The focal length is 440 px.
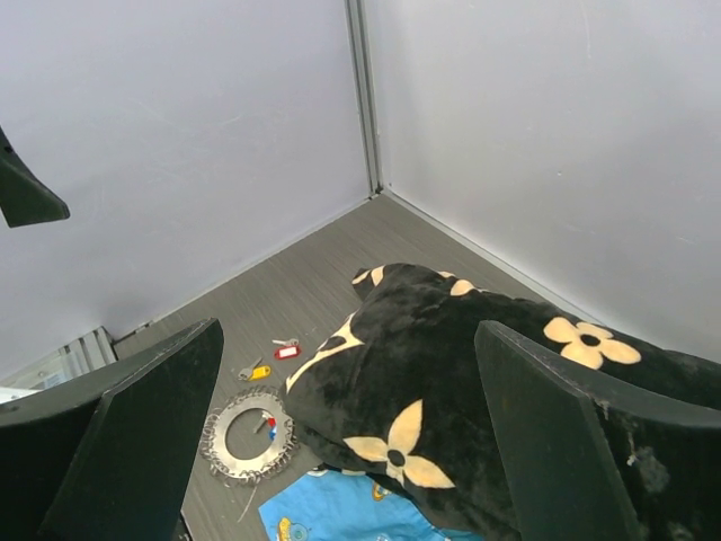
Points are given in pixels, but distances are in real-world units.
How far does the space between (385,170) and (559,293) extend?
0.516 m

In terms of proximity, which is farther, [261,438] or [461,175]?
[461,175]

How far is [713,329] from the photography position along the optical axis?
0.629m

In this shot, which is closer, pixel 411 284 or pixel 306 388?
pixel 306 388

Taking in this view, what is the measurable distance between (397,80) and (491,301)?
550 millimetres

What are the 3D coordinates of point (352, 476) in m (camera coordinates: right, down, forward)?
(-0.004, 0.293, 0.644)

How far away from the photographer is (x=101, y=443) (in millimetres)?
80

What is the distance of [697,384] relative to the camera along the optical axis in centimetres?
46.5

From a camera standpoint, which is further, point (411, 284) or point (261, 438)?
point (261, 438)

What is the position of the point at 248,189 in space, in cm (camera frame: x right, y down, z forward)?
(-23.0, -18.6, 96.1)

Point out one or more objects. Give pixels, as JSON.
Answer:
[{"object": "keyring", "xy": [248, 434]}]

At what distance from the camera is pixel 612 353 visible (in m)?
0.494

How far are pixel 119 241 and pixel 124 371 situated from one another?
862 mm

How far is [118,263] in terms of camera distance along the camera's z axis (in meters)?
0.874

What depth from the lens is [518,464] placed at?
113 mm

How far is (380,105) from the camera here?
3.281ft

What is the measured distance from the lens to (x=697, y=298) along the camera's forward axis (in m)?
0.624

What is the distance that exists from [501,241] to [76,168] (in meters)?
0.796
